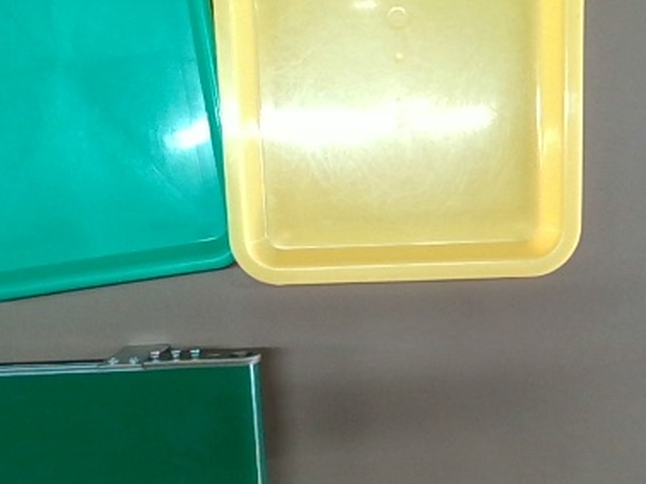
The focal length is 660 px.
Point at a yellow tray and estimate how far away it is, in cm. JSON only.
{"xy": [400, 72], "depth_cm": 50.2}
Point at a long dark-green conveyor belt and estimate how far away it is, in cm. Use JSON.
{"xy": [33, 467], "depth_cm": 48.3}
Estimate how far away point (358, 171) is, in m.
0.515
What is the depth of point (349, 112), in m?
0.507
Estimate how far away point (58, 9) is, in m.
0.496
